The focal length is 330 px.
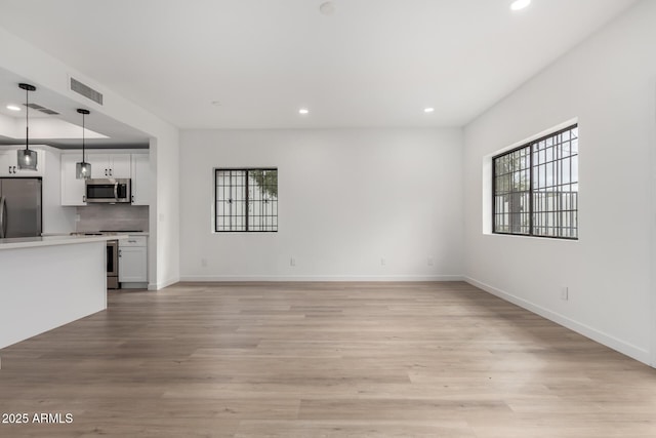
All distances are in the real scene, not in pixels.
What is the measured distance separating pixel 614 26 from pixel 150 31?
407cm

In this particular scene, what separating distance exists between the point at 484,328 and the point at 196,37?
13.2 ft

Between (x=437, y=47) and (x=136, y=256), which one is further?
(x=136, y=256)

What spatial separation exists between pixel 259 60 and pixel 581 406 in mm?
3914

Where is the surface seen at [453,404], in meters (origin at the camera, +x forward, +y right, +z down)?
(1.97, 0.76, 1.12)

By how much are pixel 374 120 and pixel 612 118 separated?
3358 mm

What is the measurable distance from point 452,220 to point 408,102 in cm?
246

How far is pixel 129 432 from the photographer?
5.61 feet

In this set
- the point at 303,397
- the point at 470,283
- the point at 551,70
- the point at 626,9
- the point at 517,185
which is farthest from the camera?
the point at 470,283

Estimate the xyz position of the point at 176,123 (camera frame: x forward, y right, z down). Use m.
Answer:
(5.86, -2.70, -1.70)

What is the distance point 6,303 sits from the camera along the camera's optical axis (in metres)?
2.96

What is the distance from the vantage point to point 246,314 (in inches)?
157

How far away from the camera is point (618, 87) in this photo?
2.80 meters

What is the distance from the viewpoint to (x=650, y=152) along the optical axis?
98.6 inches

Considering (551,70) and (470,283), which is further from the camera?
(470,283)

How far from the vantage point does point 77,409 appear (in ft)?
6.32

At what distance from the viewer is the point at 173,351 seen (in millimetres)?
2822

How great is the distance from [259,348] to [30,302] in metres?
2.34

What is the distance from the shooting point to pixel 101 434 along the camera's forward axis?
5.58ft

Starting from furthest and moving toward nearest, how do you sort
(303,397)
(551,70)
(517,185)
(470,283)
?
(470,283) → (517,185) → (551,70) → (303,397)

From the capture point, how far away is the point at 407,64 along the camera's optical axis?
11.8 feet

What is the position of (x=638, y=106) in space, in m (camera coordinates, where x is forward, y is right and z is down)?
(2.63, 2.49, -0.90)

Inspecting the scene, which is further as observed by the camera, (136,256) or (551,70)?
(136,256)
